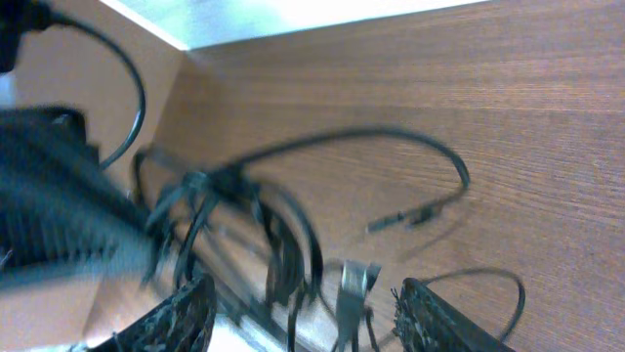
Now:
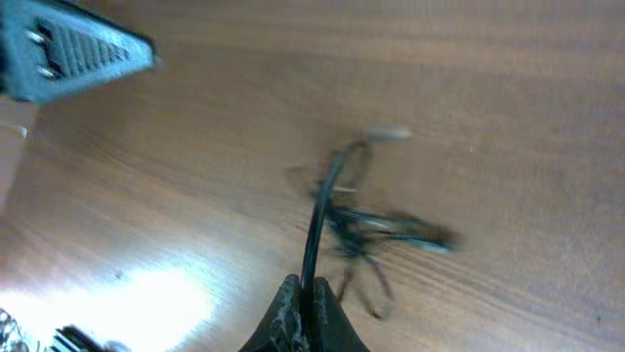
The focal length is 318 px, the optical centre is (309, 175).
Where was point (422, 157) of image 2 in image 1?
[569, 241]
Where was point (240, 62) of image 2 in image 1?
[320, 121]
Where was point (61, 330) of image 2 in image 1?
out of view
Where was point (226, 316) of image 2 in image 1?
out of view
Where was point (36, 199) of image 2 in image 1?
hidden
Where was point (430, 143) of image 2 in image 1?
[580, 221]
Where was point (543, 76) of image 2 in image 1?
out of view
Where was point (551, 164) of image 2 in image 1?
out of view
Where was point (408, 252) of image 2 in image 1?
out of view
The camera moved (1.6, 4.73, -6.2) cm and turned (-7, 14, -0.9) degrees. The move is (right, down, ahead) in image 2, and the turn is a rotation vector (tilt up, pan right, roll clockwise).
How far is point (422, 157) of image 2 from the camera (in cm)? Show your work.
Same point in image 1: (569, 241)
Lens distortion: small
Without the rotation = (569, 241) rotated by (7, -14, 0.9) degrees = (456, 198)
Parallax in y = 198 - 157 = 41 px
Pixels from centre = 198 - 175 = 23 px
Depth = (focal length * move down - pixels from centre * move ahead) / parallax = (318 * 4.73 - 23 * (-6.2)) / 41 = (1504.14 - (-142.6)) / 41 = 1646.74 / 41 = 40.2 cm
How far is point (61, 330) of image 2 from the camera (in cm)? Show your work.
Same point in image 1: out of view, so can't triangulate
Estimated depth: about 58.7 cm
